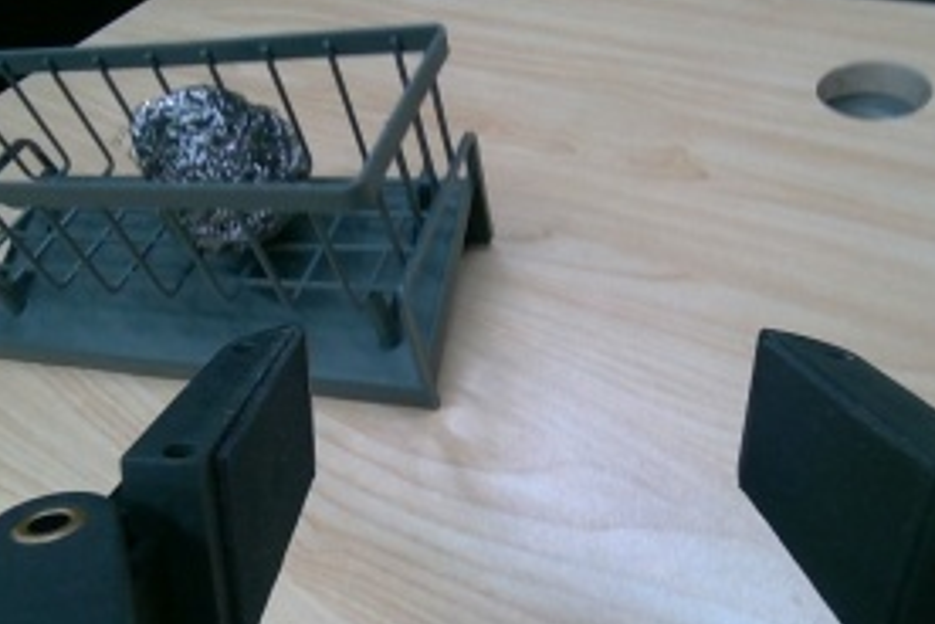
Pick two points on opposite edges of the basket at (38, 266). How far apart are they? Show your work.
Actual size ≈ 13.3 cm
Opposite edges: (143, 45), (163, 374)
Size in the image = √((163 - 143)² + (374 - 45)²) = 330 px
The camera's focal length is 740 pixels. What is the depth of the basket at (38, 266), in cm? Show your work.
Depth = focal length × actual size / size in the image = 740 × 13.3 / 330 = 29.8 cm
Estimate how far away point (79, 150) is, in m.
0.46
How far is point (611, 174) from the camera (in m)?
0.35
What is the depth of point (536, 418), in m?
0.27
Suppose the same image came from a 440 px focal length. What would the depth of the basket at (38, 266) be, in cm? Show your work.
Depth = focal length × actual size / size in the image = 440 × 13.3 / 330 = 17.7 cm
